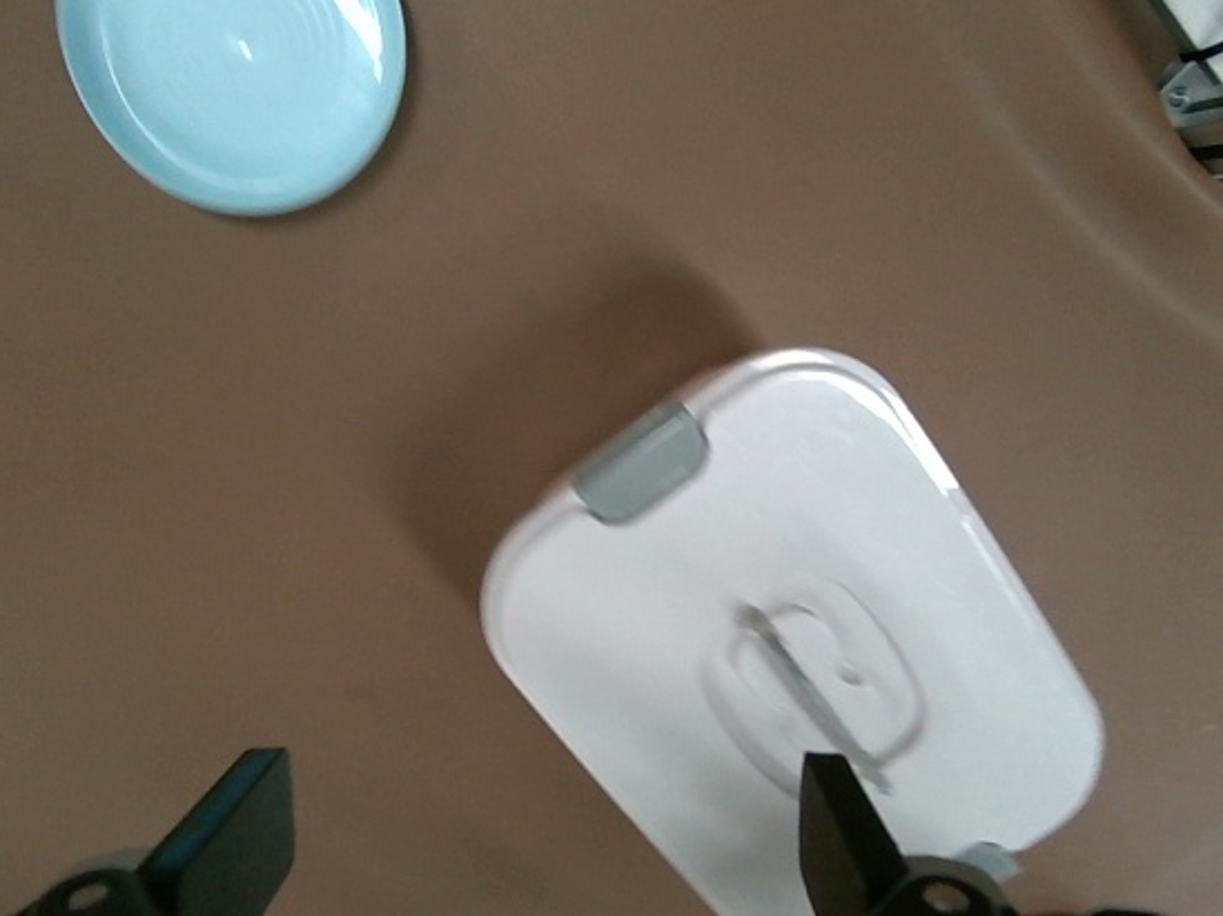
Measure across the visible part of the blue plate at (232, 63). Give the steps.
Actual size ≈ 18.4 cm
Edges: (70, 73), (406, 73)
Apparent size = 406 − 70 = 336 px
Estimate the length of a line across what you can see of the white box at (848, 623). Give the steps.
Actual size ≈ 24.0 cm
Edges: (600, 785), (990, 532)
Apparent size = √((990 − 600)² + (785 − 532)²) = 465 px
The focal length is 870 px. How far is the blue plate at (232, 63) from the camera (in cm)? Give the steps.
Distance = focal length × actual size ÷ apparent size = 870 × 18.4 ÷ 336 = 47.6 cm
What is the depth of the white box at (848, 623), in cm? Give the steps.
Distance = focal length × actual size ÷ apparent size = 870 × 24.0 ÷ 465 = 44.9 cm
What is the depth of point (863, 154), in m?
0.531
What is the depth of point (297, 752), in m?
0.606
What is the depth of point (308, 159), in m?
0.499
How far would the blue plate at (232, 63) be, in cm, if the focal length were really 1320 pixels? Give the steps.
Distance = focal length × actual size ÷ apparent size = 1320 × 18.4 ÷ 336 = 72.3 cm
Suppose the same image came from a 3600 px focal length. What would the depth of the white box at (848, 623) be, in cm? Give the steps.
Distance = focal length × actual size ÷ apparent size = 3600 × 24.0 ÷ 465 = 185.8 cm
